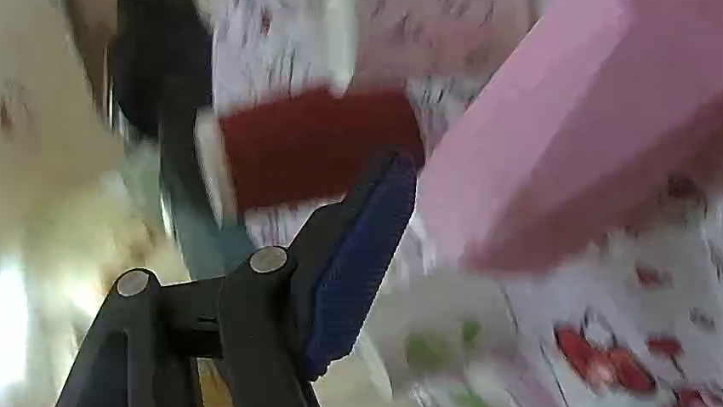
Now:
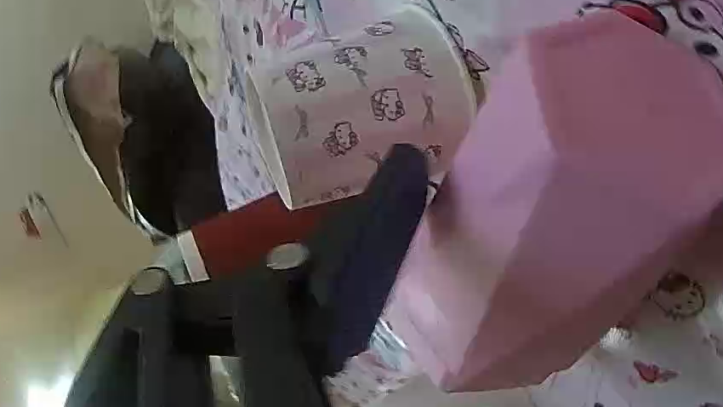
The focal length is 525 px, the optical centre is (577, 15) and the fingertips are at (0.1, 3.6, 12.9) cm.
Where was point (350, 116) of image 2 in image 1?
[418, 8]
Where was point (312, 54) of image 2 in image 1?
out of view
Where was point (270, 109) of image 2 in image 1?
out of view
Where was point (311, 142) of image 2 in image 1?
[383, 24]
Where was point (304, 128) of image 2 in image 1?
[378, 10]
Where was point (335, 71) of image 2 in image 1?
out of view
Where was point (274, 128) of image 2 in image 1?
[354, 5]
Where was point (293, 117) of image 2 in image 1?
out of view
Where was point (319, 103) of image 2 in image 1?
out of view
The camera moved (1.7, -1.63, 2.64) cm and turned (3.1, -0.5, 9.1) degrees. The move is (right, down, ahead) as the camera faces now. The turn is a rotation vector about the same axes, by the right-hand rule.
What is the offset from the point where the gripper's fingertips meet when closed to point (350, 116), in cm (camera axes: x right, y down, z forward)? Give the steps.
In image 1: (418, 8)
Lens distortion: too large to triangulate
Depth ≈ 15.0 cm
Right of the camera ≈ -7.1 cm
Down from the camera ≈ 3.1 cm
From the fingertips = (right, down, depth) - fingertips = (-7.1, 3.1, 15.0) - (0.1, 3.6, 12.9) = (-7.2, -0.5, 2.1) cm
Is that point where the fingertips would close? no
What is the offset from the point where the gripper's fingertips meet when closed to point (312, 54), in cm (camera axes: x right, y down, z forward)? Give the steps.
In image 1: out of view, so can't triangulate
Depth ≈ 15.9 cm
Right of the camera ≈ -8.9 cm
Down from the camera ≈ 1.3 cm
From the fingertips = (right, down, depth) - fingertips = (-8.9, 1.3, 15.9) - (0.1, 3.6, 12.9) = (-9.0, -2.3, 3.0) cm
Is that point where the fingertips would close? no
